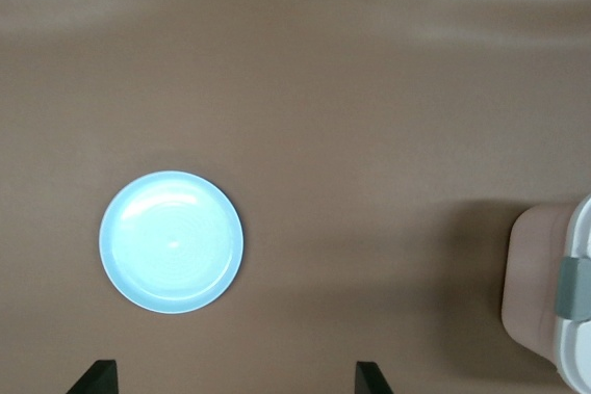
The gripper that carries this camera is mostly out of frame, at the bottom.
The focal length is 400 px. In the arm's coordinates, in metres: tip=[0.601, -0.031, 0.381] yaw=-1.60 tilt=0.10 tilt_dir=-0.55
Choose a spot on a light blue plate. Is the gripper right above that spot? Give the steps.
Light blue plate: at (171, 240)
Going straight down, the gripper lands at: (240, 277)
Gap right in the picture ≈ -0.092 m
Gap up in the picture ≈ 0.051 m
Picture right, in the arm's axes = (cos(yaw), sin(yaw)) = (cos(-1.60), sin(-1.60)) = (-0.029, -1.000)
Picture up, in the arm's axes = (-sin(yaw), cos(yaw)) = (1.000, -0.029)
Move = gap right × picture right + gap up × picture up = -0.092 × (-0.029, -1.000) + 0.051 × (1.000, -0.029) = (0.054, 0.091) m
Target = tip + move = (0.601, -0.031) + (0.054, 0.091) = (0.655, 0.060) m
Distance to move = √(0.054² + 0.091²) = 0.106 m
Lined up (within 0.02 m)? 0.106 ≥ 0.02, so no
